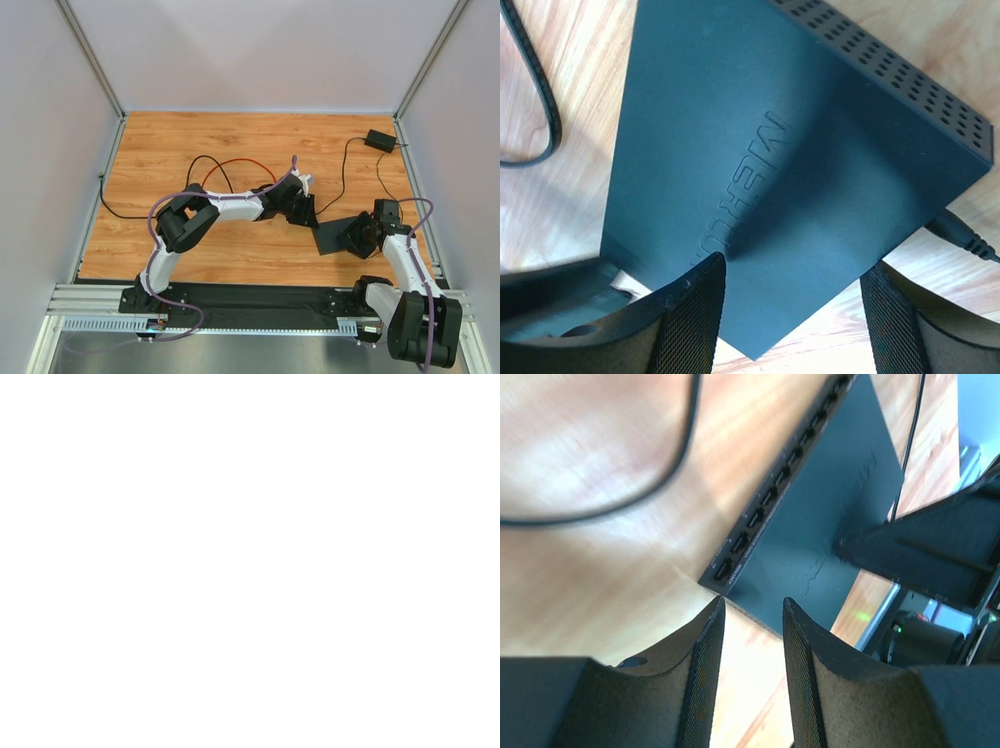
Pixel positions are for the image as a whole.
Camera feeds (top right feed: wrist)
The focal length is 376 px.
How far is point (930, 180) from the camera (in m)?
0.097
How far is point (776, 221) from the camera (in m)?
0.127
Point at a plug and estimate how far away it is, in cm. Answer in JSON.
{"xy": [961, 235], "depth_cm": 12.1}
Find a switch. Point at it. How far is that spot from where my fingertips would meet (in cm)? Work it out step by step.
Where the fingertips would meet: at (792, 260), depth ≈ 14.9 cm
Switch: at (780, 152), depth ≈ 10.9 cm
Ahead = object depth − fingertip depth = 10.9 − 14.9 = -4.0 cm
Right of the fingertips ≈ -0.3 cm
Down from the fingertips ≈ -3.7 cm
Straight-line distance = √(ahead² + right² + down²) = √((-4.0)² + (-0.3)² + (-3.7)²) = 5.5 cm
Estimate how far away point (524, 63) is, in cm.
15.9
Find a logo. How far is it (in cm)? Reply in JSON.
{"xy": [743, 187], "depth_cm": 12.3}
